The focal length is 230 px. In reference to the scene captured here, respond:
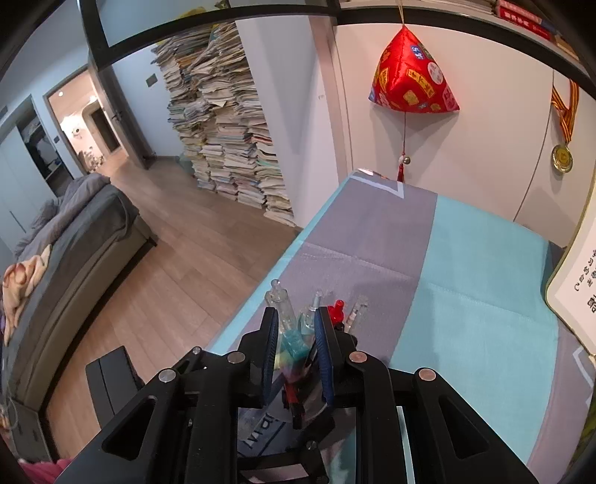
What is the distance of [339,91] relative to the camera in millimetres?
483

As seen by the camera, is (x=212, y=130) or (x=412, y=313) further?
(x=212, y=130)

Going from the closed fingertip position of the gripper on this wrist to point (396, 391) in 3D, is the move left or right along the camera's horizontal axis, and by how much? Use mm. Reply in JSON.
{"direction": "right", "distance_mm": 35}

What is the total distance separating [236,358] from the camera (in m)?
0.08

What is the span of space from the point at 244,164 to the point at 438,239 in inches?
37.55

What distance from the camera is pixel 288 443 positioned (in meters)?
0.17

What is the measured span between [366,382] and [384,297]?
0.665ft

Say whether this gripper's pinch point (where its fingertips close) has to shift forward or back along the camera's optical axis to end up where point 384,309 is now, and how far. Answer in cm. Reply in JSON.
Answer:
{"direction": "forward", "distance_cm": 11.4}

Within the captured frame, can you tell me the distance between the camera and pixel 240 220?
1.22 m

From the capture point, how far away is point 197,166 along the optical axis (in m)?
1.34

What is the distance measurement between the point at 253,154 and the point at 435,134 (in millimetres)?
774

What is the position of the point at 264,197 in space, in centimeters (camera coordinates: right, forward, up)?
(-16.2, 114.3, 29.1)

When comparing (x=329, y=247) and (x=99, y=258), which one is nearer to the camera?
(x=329, y=247)

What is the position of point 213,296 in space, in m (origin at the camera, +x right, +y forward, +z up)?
(-0.360, 0.942, -0.184)

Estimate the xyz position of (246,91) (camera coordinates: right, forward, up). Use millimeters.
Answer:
(-178, 660, 582)

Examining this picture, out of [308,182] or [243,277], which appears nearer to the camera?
[308,182]

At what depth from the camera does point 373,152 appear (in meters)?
0.57

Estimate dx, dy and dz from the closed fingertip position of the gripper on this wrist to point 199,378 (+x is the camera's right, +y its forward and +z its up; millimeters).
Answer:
(-37, -58, -10)

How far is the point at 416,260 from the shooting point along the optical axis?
27.2 centimetres

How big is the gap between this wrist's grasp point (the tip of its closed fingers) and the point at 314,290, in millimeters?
150

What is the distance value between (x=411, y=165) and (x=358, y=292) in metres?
0.45

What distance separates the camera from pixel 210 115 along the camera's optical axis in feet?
2.93

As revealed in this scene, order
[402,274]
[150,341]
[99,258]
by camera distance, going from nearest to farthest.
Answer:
1. [402,274]
2. [150,341]
3. [99,258]

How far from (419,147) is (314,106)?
28.6 centimetres

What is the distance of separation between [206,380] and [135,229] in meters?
1.36

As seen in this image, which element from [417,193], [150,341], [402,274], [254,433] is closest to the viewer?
[254,433]

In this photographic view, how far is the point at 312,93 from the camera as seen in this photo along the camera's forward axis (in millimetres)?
469
